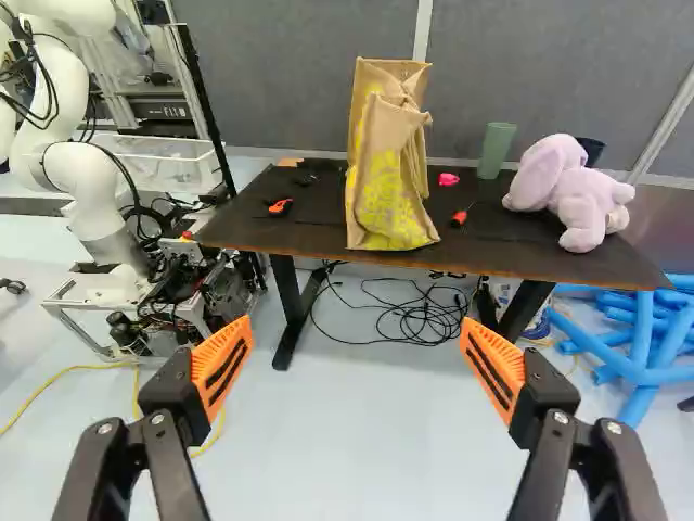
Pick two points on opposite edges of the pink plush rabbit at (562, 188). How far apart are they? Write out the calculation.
Real size ≈ 28.6 cm
Opposite edges: (522, 160), (621, 229)
Size in the image = √((621 − 522)² + (229 − 160)²) = 121 px
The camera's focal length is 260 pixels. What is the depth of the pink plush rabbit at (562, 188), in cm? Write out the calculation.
Depth = focal length × real size / size in the image = 260 × 28.6 / 121 = 61.5 cm
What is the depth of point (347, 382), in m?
1.01
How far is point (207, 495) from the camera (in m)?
0.74
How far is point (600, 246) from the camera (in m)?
0.62
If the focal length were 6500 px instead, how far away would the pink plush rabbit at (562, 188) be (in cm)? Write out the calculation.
Depth = focal length × real size / size in the image = 6500 × 28.6 / 121 = 1536.4 cm
